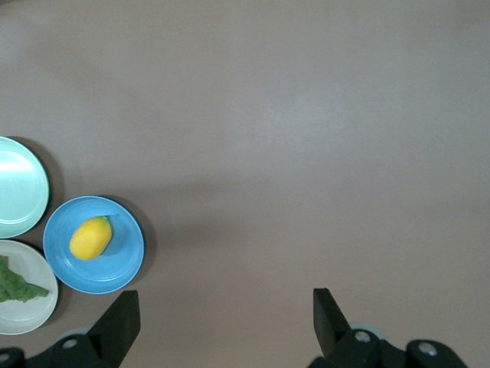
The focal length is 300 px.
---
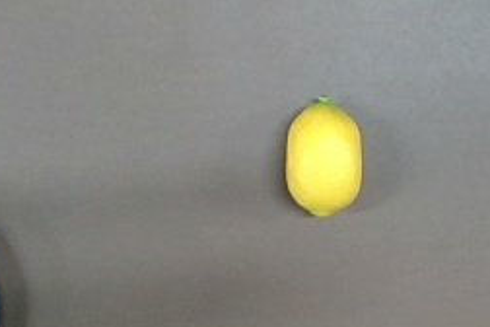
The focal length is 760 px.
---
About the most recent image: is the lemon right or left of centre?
right

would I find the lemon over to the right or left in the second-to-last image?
left

